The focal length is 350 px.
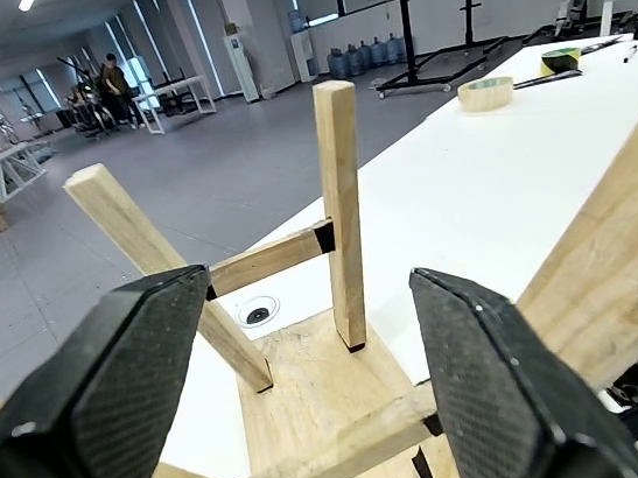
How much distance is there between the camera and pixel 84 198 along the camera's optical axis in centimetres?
17.1

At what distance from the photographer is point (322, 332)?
1.159ft

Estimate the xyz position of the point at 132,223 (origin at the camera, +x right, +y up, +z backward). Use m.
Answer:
(-0.093, 0.008, -0.177)

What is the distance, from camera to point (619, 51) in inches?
37.45

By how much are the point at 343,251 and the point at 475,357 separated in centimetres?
18.6

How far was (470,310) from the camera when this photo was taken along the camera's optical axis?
0.068 meters

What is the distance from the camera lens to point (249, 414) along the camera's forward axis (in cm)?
29.5

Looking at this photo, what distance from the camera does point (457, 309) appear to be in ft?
0.240

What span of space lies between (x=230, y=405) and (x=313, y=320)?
0.117 metres

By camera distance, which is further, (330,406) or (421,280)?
(330,406)

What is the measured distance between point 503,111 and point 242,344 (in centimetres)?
77.8

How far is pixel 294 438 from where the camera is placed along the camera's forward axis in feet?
0.861

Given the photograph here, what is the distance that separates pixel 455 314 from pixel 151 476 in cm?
7.0

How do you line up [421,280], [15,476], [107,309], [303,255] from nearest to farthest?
[15,476] → [107,309] → [421,280] → [303,255]

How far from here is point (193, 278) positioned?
0.307ft

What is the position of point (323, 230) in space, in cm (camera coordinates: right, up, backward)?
(0.3, 0.6, -25.0)

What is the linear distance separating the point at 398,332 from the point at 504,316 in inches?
11.35

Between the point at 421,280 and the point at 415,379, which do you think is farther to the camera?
the point at 415,379

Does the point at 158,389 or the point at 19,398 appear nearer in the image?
the point at 19,398

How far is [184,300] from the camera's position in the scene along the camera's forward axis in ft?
0.287

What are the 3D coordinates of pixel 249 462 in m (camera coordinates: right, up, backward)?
(-0.054, -0.174, -0.265)

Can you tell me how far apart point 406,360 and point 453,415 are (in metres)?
0.248

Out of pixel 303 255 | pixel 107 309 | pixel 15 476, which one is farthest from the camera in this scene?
pixel 303 255
